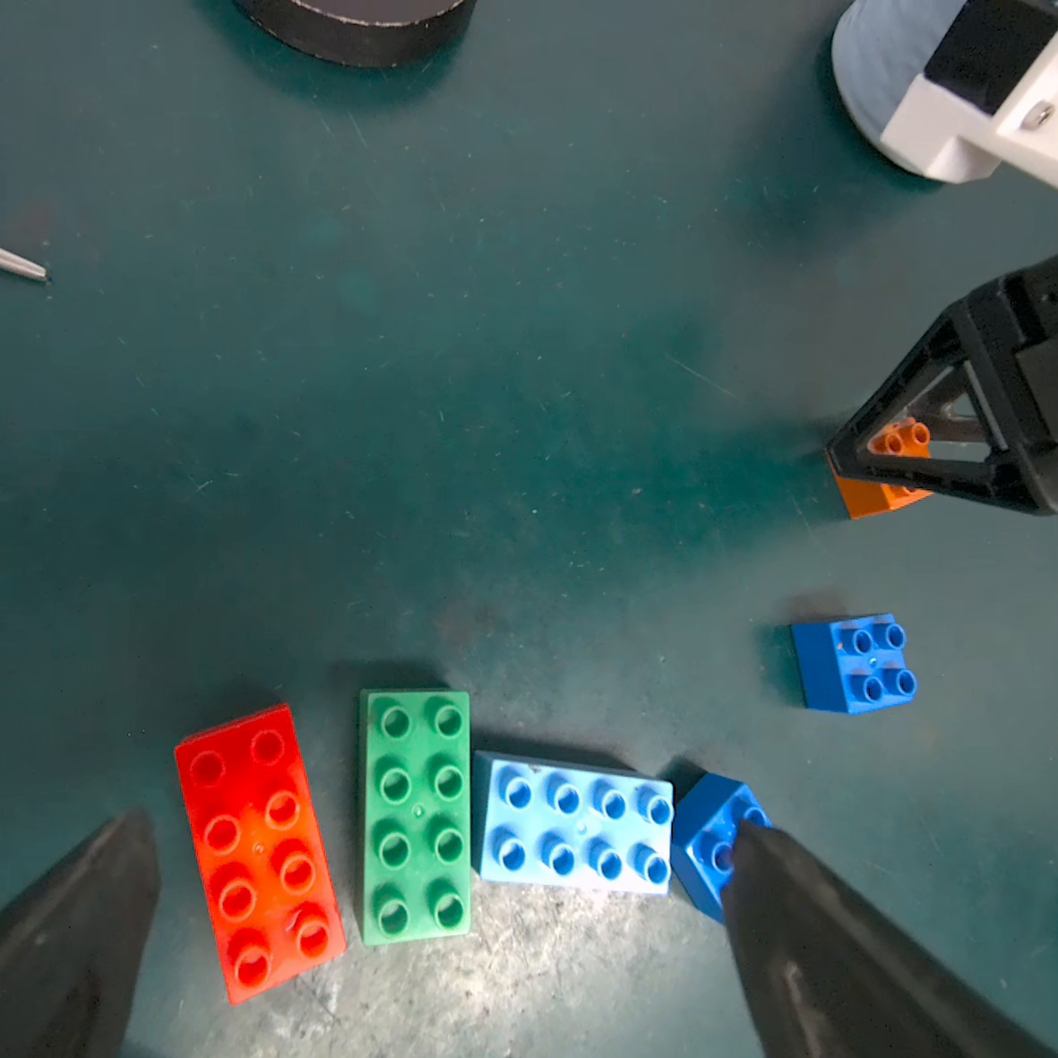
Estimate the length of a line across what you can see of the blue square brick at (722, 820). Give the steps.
Real span ≈ 3.8 cm
Opposite edges: (686, 888), (742, 783)
Apparent span = √((742 - 686)² + (888 - 783)²) = 119 px
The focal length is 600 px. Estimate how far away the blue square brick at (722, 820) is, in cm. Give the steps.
Depth = focal length × real span / apparent span = 600 × 3.8 / 119 = 19.2 cm
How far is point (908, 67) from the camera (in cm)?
27.4
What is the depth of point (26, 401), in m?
0.186
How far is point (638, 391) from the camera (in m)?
0.242
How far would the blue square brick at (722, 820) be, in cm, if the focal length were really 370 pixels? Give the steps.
Depth = focal length × real span / apparent span = 370 × 3.8 / 119 = 11.8 cm
